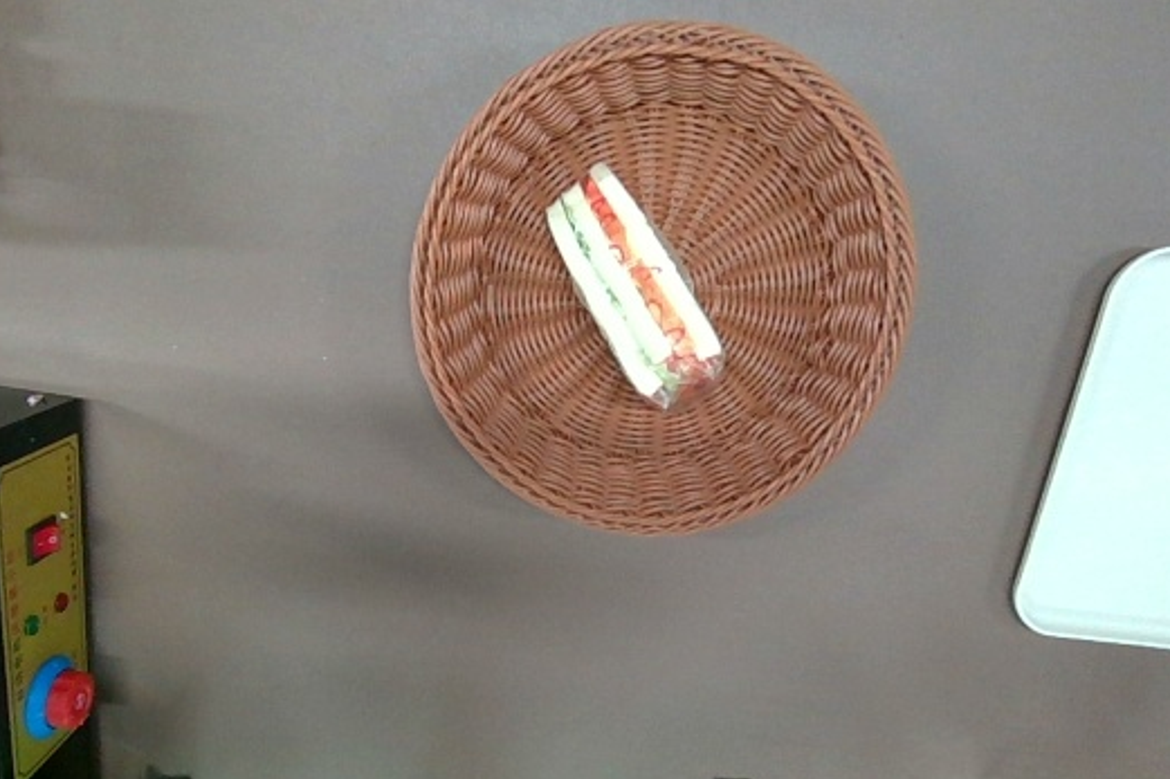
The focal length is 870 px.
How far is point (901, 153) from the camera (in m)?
0.528
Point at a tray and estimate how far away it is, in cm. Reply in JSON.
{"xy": [1148, 454], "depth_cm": 57.6}
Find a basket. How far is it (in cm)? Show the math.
Location: (809, 212)
Opposite edges: (662, 23), (662, 533)
Apparent size = 533 - 23 = 510 px
Physical size ≈ 29.1 cm
Distance from the camera = focal length × physical size / apparent size = 870 × 29.1 / 510 = 49.6 cm
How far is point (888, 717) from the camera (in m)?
0.654
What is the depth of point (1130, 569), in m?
0.603
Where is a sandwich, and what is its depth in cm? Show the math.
Location: (634, 283)
Opposite edges: (590, 309), (674, 262)
Apparent size = √((674 - 590)² + (309 - 262)²) = 96 px
Physical size ≈ 5.1 cm
Distance from the camera = focal length × physical size / apparent size = 870 × 5.1 / 96 = 46.2 cm
